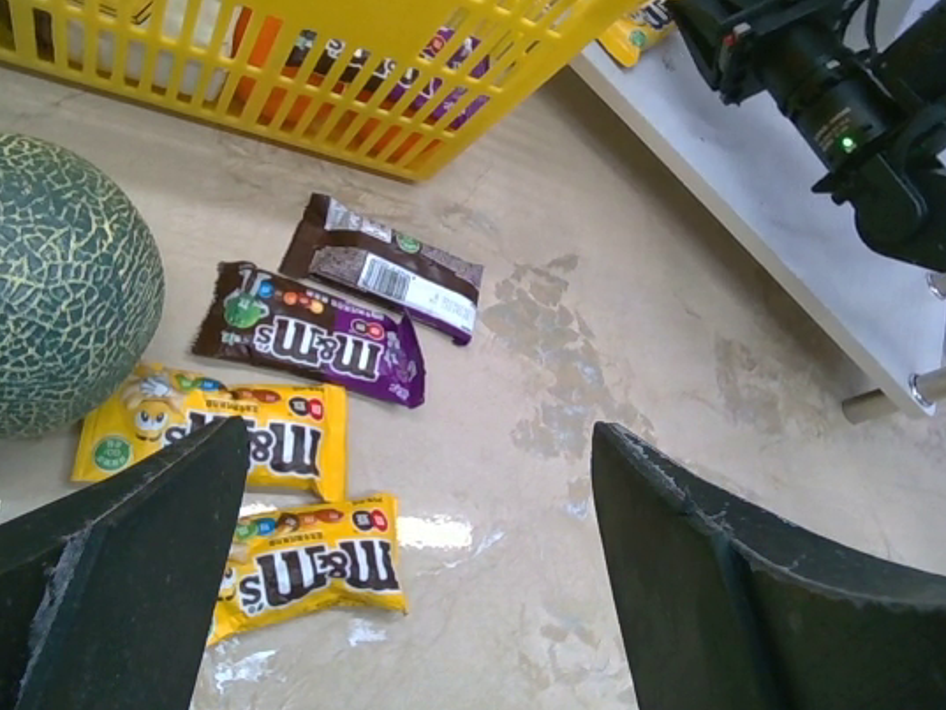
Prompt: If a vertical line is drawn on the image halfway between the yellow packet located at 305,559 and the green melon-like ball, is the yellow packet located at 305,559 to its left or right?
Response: right

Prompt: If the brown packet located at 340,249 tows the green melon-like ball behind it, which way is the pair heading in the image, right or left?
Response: right

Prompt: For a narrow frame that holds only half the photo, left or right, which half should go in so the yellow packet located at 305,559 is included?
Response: left

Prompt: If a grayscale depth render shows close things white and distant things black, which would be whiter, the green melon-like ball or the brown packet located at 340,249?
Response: the green melon-like ball

